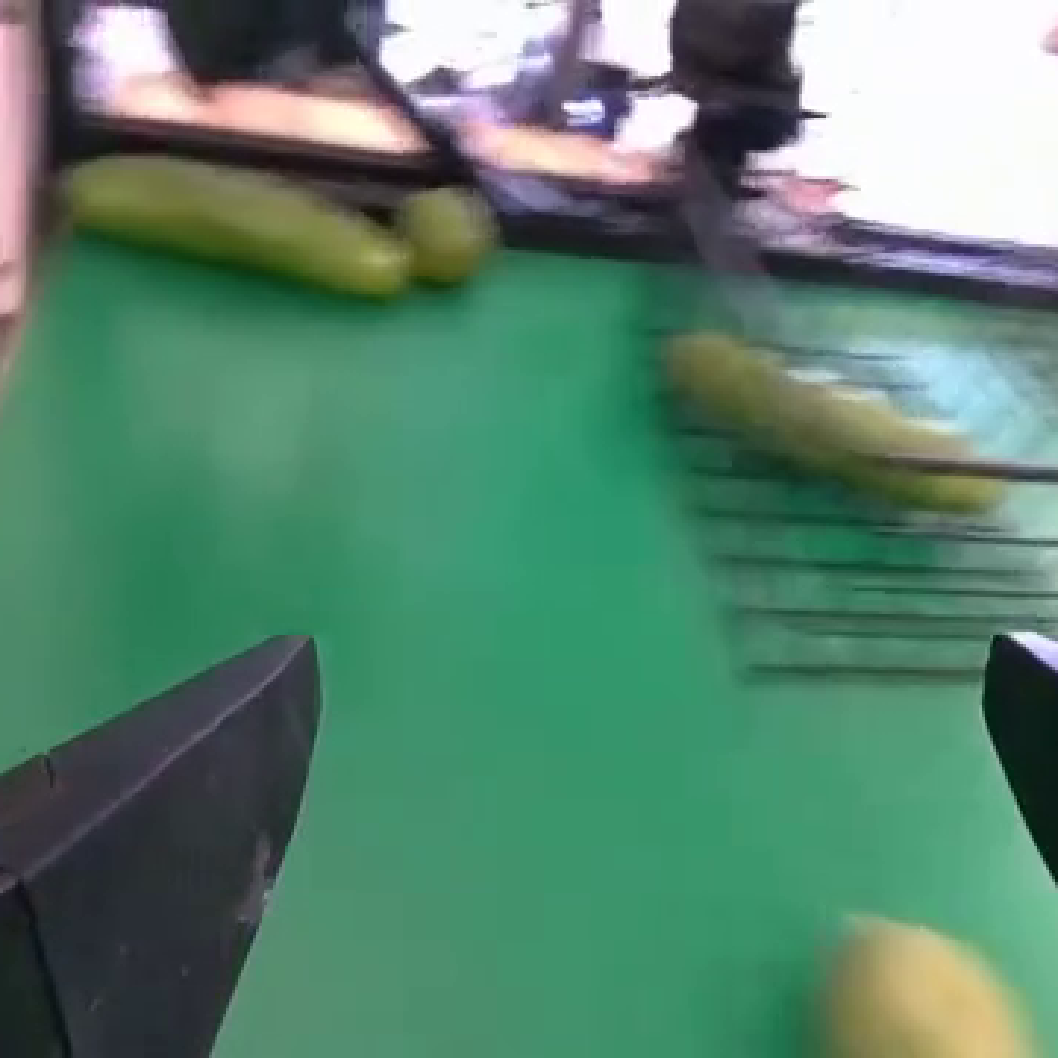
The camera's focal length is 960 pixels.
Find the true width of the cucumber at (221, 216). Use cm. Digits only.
4.5
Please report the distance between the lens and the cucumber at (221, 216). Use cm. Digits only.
45.0
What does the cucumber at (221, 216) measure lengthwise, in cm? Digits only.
15.7
